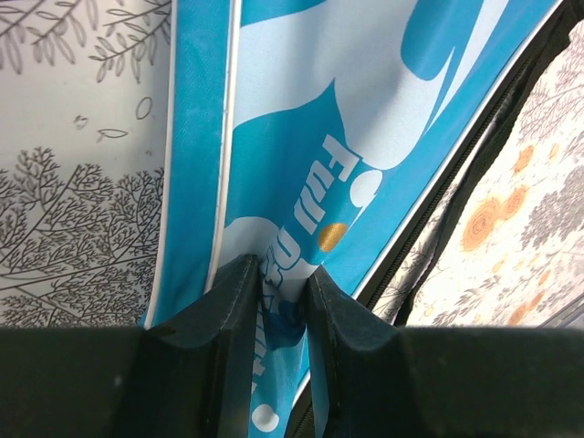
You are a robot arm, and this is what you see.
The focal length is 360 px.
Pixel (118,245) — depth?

5.0 in

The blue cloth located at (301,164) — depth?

5.0 in

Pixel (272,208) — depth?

5.4 in

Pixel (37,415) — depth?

1.1 in

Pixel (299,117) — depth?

4.9 in

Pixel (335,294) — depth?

4.0 in

